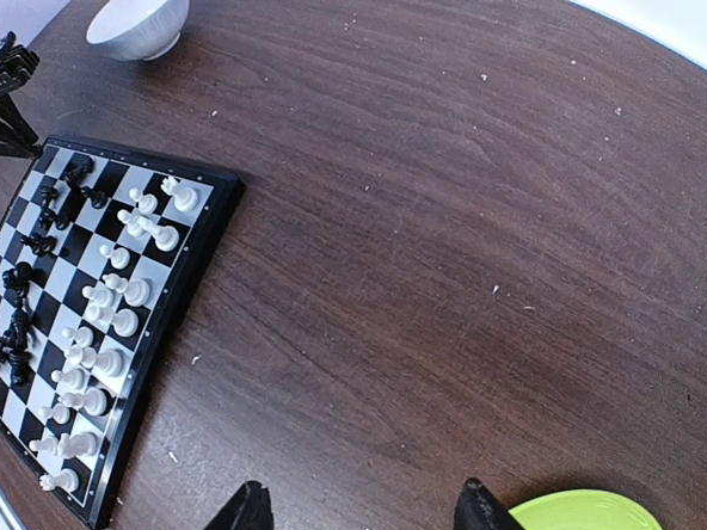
<question>tool tip to the white bowl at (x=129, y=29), in tool frame
(in centimeters) Digits only. Count right and down and forward as positive.</question>
<answer>-21.5, -19.1, 29.7</answer>
<question>Tell me the sideways offset of the board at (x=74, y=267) relative to the end effector. (in centimeters) Digits only. Count right as positive.</question>
<answer>-22.8</answer>
<question>In gripper-forward terms, how far away is the board from the tips? (in centimeters) Digits only.</question>
<answer>19.2</answer>
